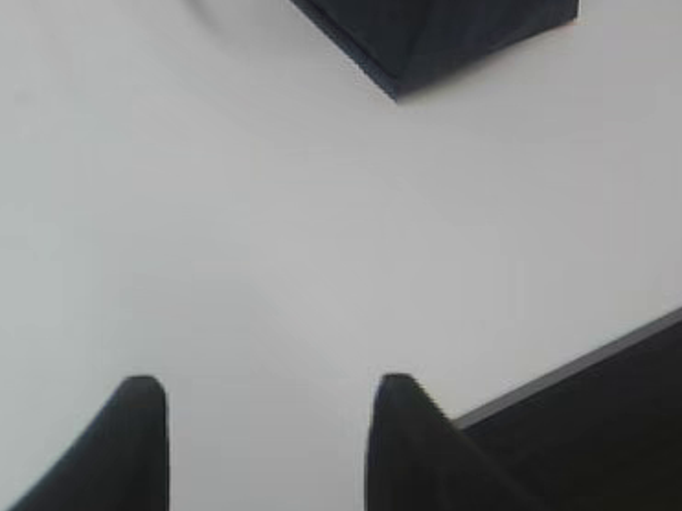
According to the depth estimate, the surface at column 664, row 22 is 507 mm from the camera.
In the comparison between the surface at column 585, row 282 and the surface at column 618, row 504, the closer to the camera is the surface at column 585, row 282.
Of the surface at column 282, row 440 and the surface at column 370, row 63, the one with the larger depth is the surface at column 370, row 63.
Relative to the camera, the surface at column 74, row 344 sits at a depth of 391 mm.
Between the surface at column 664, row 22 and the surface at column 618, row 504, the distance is 806 mm.
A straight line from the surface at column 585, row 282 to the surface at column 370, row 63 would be 157 mm long.
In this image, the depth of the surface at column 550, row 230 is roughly 429 mm.
